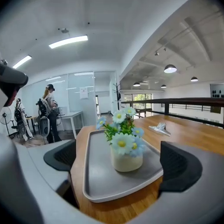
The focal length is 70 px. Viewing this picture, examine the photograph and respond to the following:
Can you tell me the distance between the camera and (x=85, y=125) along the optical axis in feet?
9.120

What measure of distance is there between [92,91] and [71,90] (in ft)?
2.919

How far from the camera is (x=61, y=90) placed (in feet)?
8.024

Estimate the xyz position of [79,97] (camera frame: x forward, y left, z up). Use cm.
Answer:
(260.3, 134.4, 58.4)

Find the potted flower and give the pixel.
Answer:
(126, 144)

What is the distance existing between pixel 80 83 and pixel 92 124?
1.796 meters

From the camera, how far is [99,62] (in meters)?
2.517

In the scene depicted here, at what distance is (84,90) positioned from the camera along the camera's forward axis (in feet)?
8.489

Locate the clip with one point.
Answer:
(159, 127)

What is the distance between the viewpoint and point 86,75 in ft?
8.268

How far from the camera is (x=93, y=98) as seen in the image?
269.0cm

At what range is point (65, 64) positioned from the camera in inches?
90.07

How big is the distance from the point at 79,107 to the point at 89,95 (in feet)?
2.096

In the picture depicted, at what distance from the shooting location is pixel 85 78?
2.528m

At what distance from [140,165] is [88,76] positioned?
10.148ft

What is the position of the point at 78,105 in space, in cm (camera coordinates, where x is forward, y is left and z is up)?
(263.2, 142.4, 25.9)

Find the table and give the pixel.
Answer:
(196, 135)

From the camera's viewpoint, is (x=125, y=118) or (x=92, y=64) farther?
(x=92, y=64)

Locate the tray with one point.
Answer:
(96, 175)
